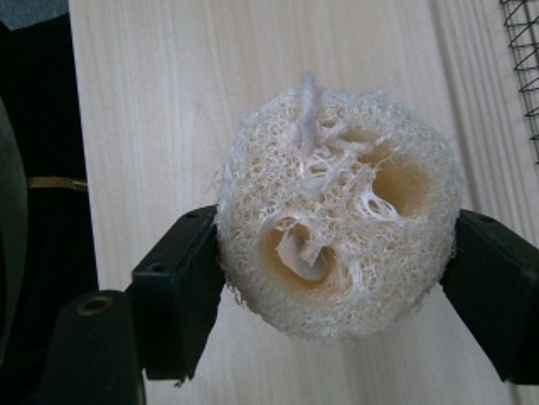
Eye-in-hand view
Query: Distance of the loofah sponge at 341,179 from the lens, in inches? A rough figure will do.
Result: 3 in
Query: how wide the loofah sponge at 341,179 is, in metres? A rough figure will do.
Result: 0.06 m
